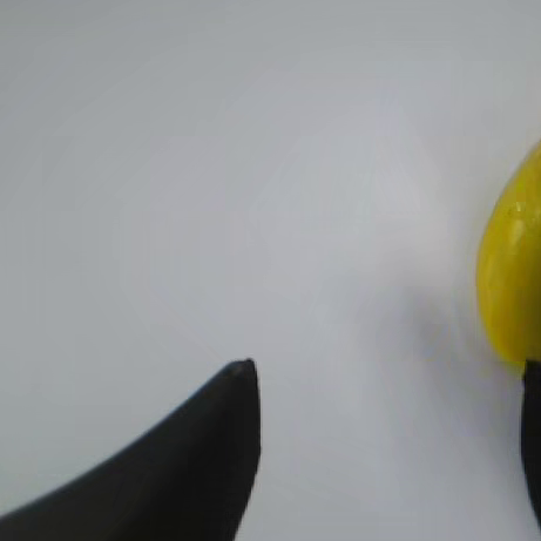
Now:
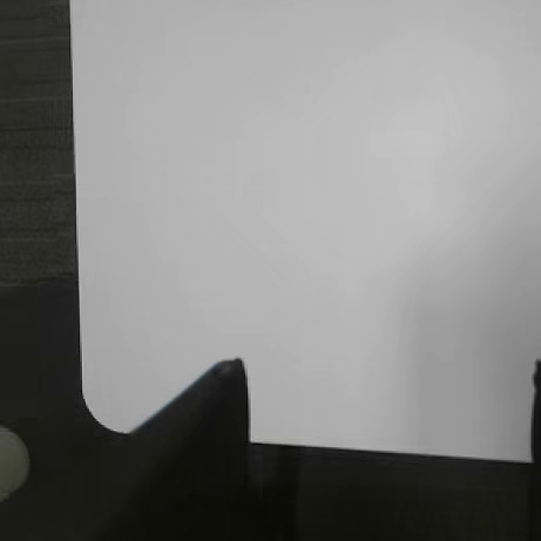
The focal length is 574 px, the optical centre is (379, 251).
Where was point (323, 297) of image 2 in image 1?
out of view
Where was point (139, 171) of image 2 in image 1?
out of view
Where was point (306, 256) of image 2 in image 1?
out of view
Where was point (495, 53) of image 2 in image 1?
[402, 494]
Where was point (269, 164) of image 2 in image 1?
out of view
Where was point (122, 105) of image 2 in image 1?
out of view
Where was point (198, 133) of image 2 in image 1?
out of view
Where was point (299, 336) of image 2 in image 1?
out of view
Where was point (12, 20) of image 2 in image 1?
out of view
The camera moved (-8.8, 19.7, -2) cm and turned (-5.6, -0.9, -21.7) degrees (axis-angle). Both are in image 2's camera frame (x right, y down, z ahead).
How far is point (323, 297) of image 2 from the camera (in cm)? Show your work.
Same point in image 1: out of view, so can't triangulate
Depth by eye: about 33.9 cm
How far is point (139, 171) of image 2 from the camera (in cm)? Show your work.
Same point in image 1: out of view, so can't triangulate
Depth by eye: about 35.7 cm
